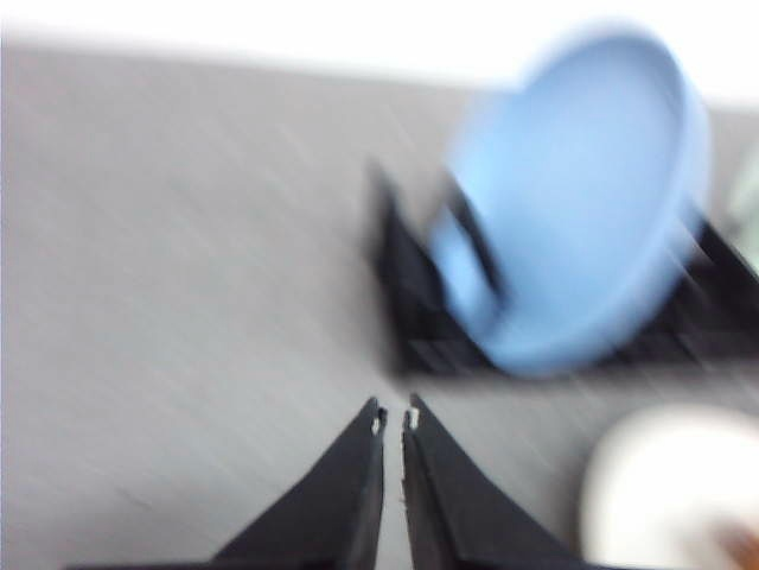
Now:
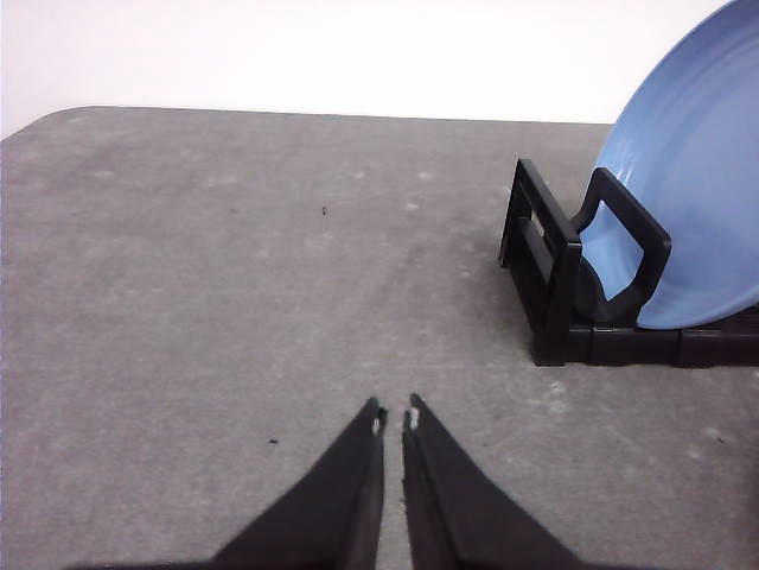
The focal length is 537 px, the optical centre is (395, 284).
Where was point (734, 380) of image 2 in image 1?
[555, 391]
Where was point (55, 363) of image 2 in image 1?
out of view
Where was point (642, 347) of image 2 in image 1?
[480, 366]
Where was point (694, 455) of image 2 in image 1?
[509, 472]
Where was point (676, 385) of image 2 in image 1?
[506, 399]
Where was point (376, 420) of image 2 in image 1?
on the gripper
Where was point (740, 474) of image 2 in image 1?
[544, 488]
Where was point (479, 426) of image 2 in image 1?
hidden
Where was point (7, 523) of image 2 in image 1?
out of view
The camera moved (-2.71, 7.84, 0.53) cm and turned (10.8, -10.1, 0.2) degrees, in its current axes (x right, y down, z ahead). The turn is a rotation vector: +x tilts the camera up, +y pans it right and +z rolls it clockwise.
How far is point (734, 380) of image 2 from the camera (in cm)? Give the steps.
In image 1: (555, 391)
Lens distortion: small
With the camera's turn undone = (555, 391) rotated by (-10.8, 10.1, -0.2) degrees = (680, 514)
Disparity in y = 514 - 380 = 134 px
Pixels from centre = 514 - 284 = 230 px
Depth = (focal length * move down - pixels from centre * move ahead) / disparity = (537 * 7.84 - 230 * 0.53) / 134 = (4210.08 - 121.9) / 134 = 4088.18 / 134 = 30.5 cm
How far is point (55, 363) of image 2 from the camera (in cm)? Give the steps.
In image 1: out of view, so can't triangulate
Estimated depth ≈ 29.1 cm
